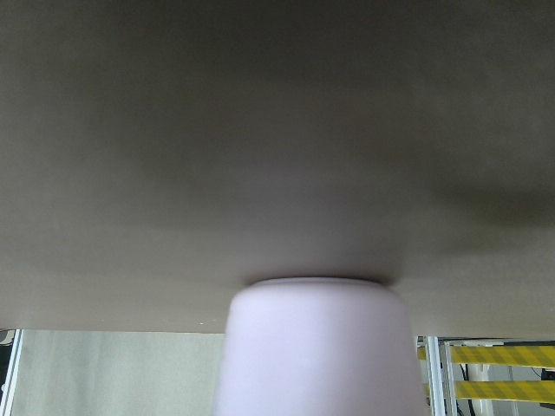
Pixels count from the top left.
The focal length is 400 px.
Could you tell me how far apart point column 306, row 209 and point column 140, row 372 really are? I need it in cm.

115.7

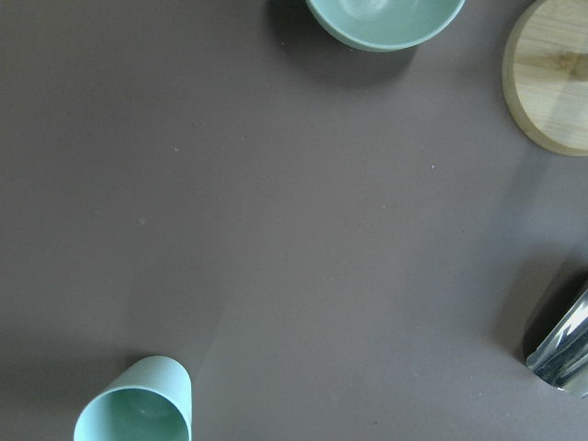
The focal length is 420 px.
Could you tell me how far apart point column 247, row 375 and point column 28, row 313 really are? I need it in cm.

19.1

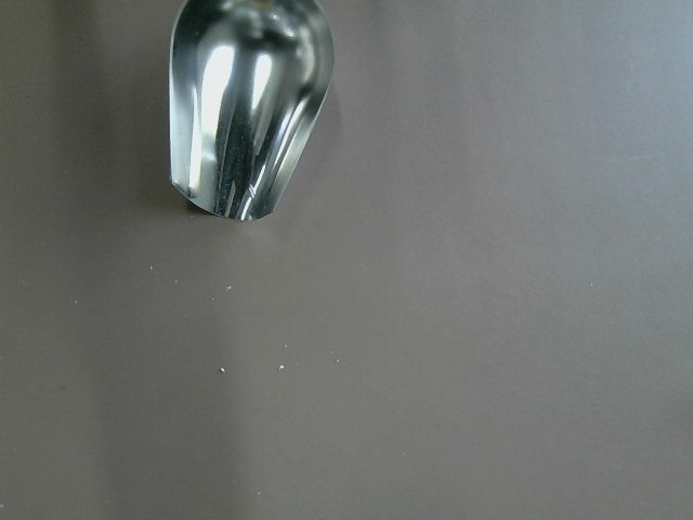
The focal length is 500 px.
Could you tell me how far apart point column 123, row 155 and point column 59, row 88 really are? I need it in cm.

6.1

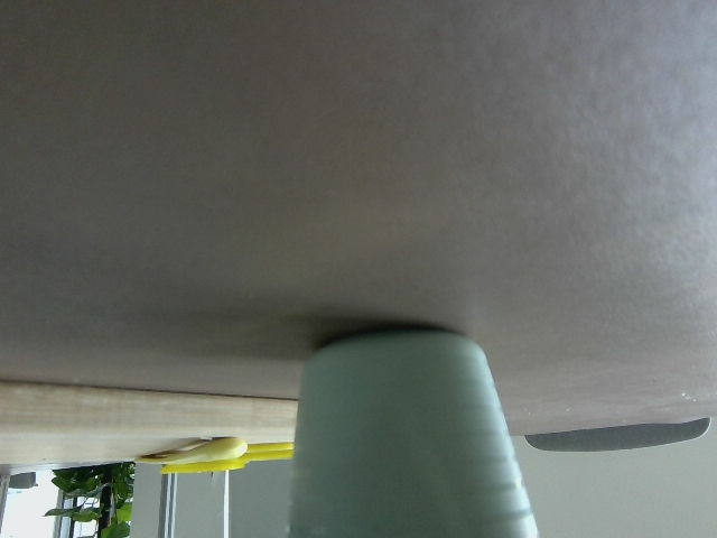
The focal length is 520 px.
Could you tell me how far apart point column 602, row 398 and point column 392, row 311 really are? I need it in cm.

29.2

